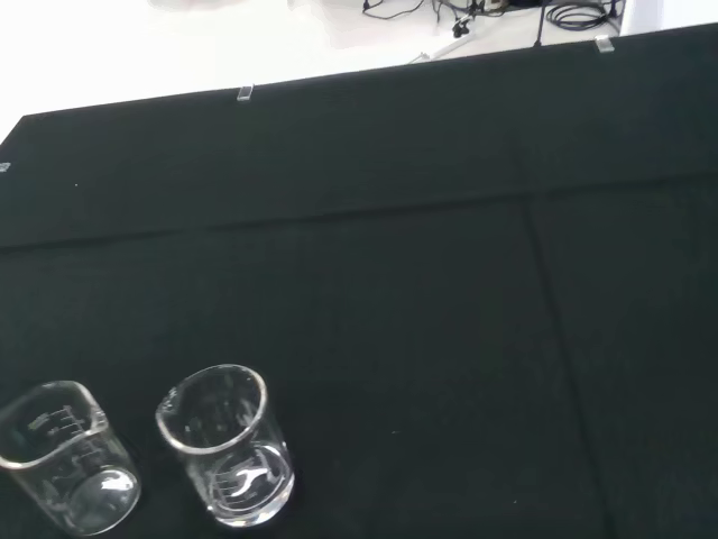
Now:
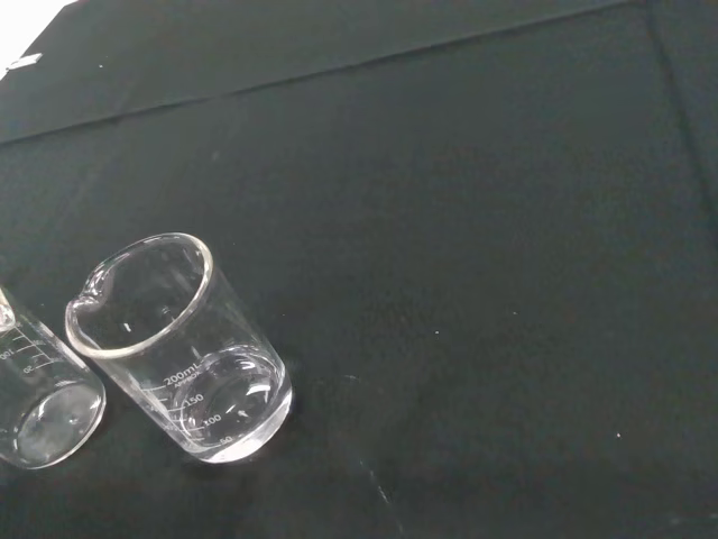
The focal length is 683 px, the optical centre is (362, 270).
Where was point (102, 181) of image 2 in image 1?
[99, 295]
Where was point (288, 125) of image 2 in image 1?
[260, 261]
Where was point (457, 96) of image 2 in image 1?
[391, 253]
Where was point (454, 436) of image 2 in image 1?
[410, 506]
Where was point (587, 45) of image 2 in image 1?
[480, 225]
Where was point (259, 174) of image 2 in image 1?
[241, 301]
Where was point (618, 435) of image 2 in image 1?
[512, 504]
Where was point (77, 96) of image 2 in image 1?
[58, 212]
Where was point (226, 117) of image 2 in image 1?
[204, 248]
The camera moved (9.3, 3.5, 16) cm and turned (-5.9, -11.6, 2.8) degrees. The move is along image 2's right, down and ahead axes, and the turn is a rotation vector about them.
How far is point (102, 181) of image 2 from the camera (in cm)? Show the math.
In image 1: (99, 295)
Lens distortion: small
With the camera's turn undone = (99, 295) rotated by (5.9, 11.6, -2.8) degrees = (248, 234)
Shift in x = 248 − 102 = 146 px
Pixels from centre = 248 − 362 = -114 px
Depth = (focal length × move right − pixels from centre × move ahead) ÷ shift = (683 × 9.3 − (-114) × 16) ÷ 146 = (6351.9 − (-1824)) ÷ 146 = 8175.9 ÷ 146 = 56.0 cm
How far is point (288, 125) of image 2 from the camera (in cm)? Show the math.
In image 1: (260, 261)
Lens distortion: small
With the camera's turn undone = (260, 261) rotated by (5.9, 11.6, -2.8) degrees = (397, 192)
Shift in x = 397 − 288 = 109 px
Pixels from centre = 397 − 362 = 35 px
Depth = (focal length × move right − pixels from centre × move ahead) ÷ shift = (683 × 9.3 − 35 × 16) ÷ 109 = (6351.9 − 560) ÷ 109 = 5791.9 ÷ 109 = 53.1 cm
